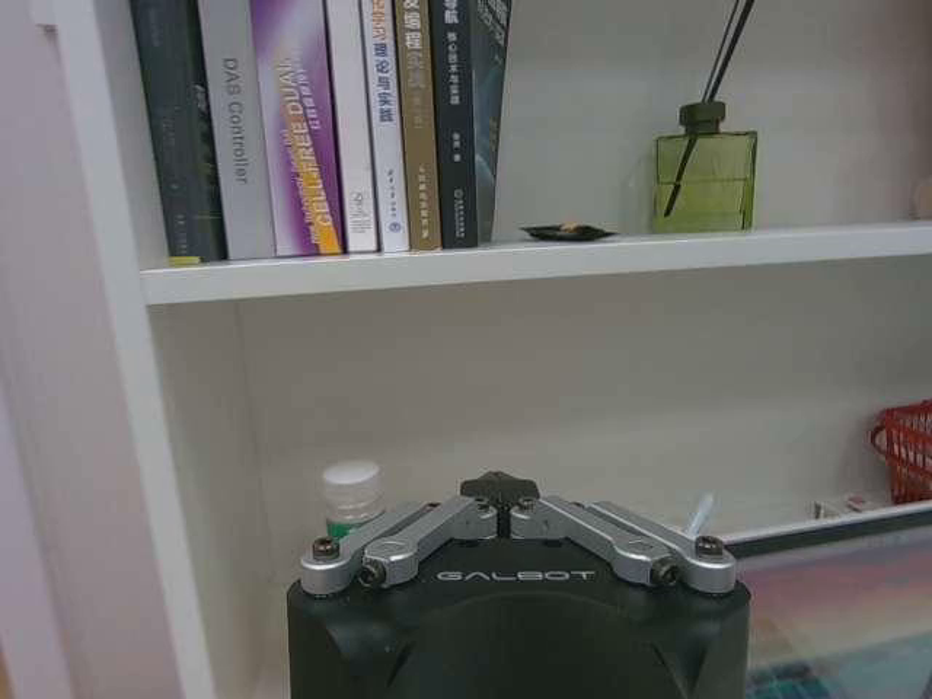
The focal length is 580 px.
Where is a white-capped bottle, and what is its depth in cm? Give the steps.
Location: (350, 497)
Edges: (326, 501), (381, 497)
Size in the image = sqrt((381 - 326)^2 + (501 - 497)^2) = 55 px
Physical size: about 3.3 cm
Depth = focal length * physical size / size in the image = 580 * 3.3 / 55 = 34.8 cm
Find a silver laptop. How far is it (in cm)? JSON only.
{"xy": [845, 612], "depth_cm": 28.5}
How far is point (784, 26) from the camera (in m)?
0.55
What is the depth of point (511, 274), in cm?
31.8
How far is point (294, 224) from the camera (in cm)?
33.8
